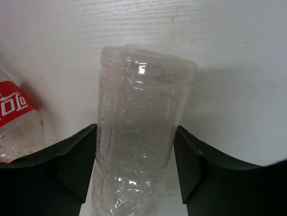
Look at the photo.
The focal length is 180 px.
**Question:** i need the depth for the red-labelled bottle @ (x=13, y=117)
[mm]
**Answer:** About 136 mm from the camera.

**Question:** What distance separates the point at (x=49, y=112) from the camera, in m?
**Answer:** 0.18 m or so.

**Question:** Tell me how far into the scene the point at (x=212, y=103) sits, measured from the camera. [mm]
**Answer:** Looks like 155 mm.

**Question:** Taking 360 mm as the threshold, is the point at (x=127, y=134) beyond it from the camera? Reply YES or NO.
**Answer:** NO

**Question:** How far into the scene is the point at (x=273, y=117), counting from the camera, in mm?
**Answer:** The depth is 154 mm.

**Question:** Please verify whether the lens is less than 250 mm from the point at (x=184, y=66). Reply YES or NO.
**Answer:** YES

